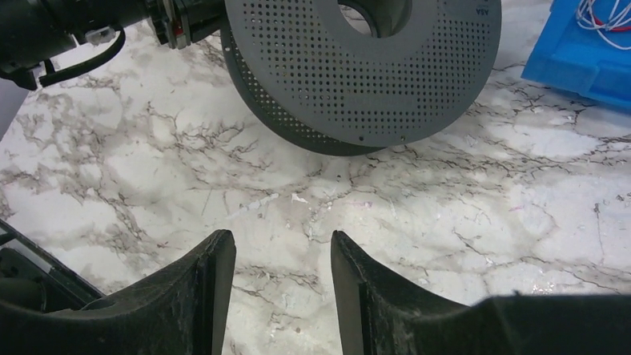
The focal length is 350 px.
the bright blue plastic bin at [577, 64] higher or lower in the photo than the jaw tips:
Higher
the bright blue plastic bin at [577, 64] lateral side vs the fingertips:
Right
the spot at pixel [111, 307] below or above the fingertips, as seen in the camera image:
Below
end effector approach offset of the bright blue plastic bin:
13 centimetres
